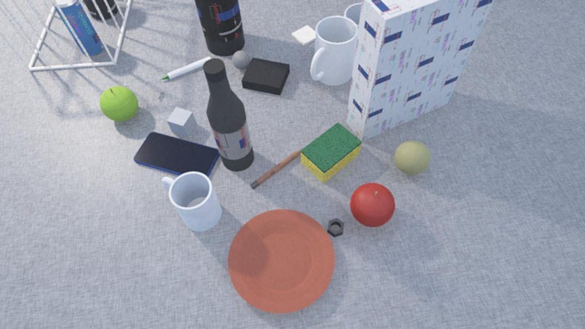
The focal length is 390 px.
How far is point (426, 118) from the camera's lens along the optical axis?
773mm

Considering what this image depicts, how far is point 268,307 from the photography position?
575mm

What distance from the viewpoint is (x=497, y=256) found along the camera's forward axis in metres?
0.622

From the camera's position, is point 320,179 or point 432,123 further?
point 432,123

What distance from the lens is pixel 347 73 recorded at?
80.8 centimetres

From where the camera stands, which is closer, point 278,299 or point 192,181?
point 278,299

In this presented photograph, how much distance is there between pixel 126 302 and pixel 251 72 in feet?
1.606

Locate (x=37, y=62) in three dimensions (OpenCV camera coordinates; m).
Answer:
(-0.578, -0.232, 0.891)

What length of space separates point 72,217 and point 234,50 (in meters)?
0.470

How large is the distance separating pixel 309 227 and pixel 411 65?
1.005ft

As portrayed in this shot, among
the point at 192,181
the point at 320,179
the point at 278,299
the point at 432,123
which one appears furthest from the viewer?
the point at 432,123

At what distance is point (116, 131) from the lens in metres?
0.778

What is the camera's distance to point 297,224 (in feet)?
2.128

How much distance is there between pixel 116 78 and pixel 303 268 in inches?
23.06

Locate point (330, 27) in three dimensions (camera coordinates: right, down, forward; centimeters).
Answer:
(7.7, -27.7, 79.6)

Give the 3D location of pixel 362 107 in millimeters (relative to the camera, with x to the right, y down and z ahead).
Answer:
(121, -99, 681)

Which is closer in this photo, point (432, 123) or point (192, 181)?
point (192, 181)

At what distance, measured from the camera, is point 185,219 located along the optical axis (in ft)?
2.052

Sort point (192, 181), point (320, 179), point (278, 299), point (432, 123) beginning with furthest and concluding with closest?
point (432, 123) > point (320, 179) > point (192, 181) > point (278, 299)

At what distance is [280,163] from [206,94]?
0.240 m

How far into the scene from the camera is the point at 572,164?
707 millimetres

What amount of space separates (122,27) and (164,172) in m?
0.437

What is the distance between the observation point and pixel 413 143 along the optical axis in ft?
2.201
